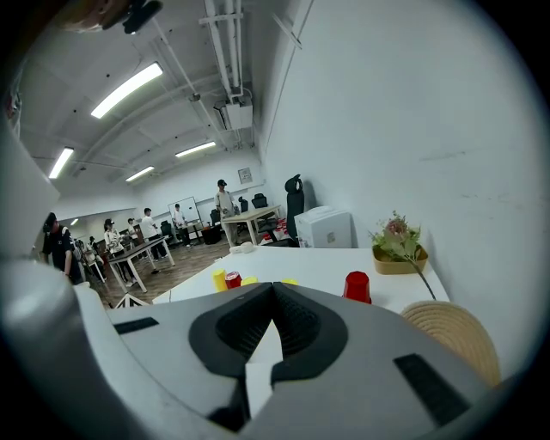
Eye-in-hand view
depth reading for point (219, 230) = 4.386 m.
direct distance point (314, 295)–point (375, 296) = 0.305 m.
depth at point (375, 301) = 0.228 m.
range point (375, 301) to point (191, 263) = 3.393 m.
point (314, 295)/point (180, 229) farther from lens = Point (180, 229).
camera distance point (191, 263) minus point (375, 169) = 2.187 m.
